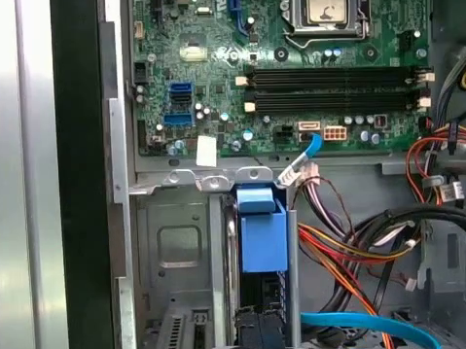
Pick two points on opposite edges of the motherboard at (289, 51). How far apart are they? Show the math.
Real size ≈ 24.1 cm
Opposite edges: (134, 51), (427, 51)
Apparent size = 427 - 134 = 293 px
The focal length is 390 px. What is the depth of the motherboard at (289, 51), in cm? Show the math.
Distance from the camera = focal length × real size / apparent size = 390 × 24.1 / 293 = 32.1 cm
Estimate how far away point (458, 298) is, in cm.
29.5
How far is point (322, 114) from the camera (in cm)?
31.5
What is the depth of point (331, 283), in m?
0.34
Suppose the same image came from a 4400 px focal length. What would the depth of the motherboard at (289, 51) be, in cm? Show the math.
Distance from the camera = focal length × real size / apparent size = 4400 × 24.1 / 293 = 361.9 cm
